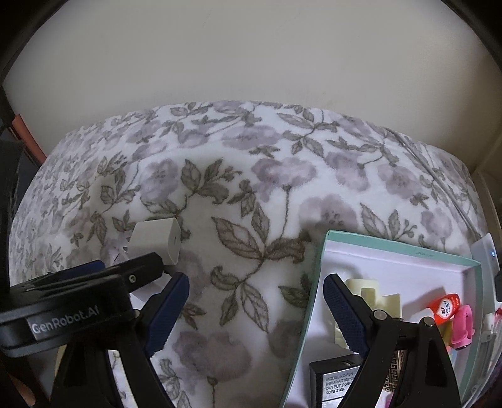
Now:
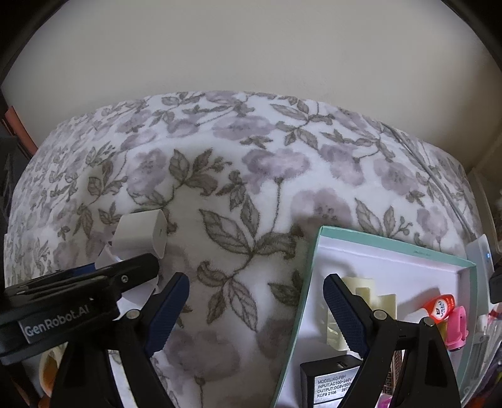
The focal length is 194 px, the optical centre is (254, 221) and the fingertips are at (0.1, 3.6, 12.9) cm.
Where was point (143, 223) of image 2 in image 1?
[158, 231]
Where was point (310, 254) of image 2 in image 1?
[318, 258]
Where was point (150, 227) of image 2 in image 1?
[165, 235]
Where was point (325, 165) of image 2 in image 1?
[331, 172]
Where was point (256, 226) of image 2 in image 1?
[266, 232]
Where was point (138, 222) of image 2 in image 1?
[152, 229]
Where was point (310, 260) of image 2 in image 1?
[318, 264]
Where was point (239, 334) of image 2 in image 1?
[250, 335]
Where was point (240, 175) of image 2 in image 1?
[250, 184]
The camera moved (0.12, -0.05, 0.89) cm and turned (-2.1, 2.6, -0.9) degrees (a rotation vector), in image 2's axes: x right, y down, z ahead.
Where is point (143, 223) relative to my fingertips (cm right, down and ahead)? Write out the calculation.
In image 1: (158, 231)
Lens distortion: too large to triangulate
Estimated depth ≈ 14.1 cm
Right of the camera ≈ -9.2 cm
Down from the camera ≈ 0.2 cm
From the fingertips = (right, down, depth) − fingertips = (-9.2, 0.2, 14.1) − (0.1, 3.6, 12.9) = (-9.3, -3.4, 1.2) cm
Between the fingers? no
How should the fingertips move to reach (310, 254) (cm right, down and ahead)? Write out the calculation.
In image 1: (318, 258)
Lens distortion: small
Without the rotation = (318, 258) rotated by (2.1, -2.6, 0.9) degrees = (307, 251)
Parallax in x = 307 − 310 = -3 px, too small to triangulate
Estimated depth ≈ 14.1 cm
Right of the camera ≈ 4.2 cm
Down from the camera ≈ 2.5 cm
From the fingertips = (right, down, depth) − fingertips = (4.2, 2.5, 14.1) − (0.1, 3.6, 12.9) = (4.1, -1.1, 1.2) cm
Between the fingers? maybe
